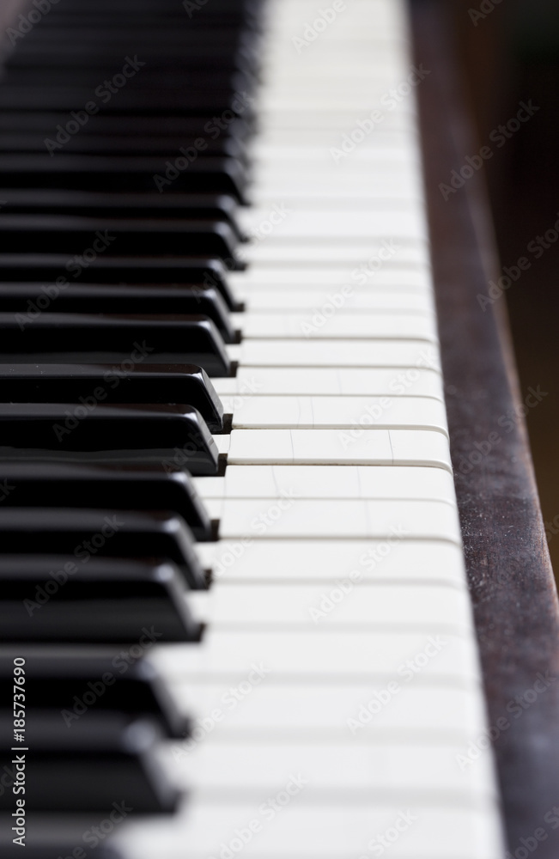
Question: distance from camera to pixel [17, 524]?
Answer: Around 254 millimeters.

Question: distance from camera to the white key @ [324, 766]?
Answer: Around 222 millimeters.

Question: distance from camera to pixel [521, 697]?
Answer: Around 248 millimeters.

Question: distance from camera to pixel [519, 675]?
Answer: Around 252 millimeters.

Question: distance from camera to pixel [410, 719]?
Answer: Around 229 millimeters.

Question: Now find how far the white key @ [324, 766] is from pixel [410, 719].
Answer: It comes to 17 millimeters.

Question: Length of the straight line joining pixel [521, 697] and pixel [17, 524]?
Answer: It comes to 95 millimeters.

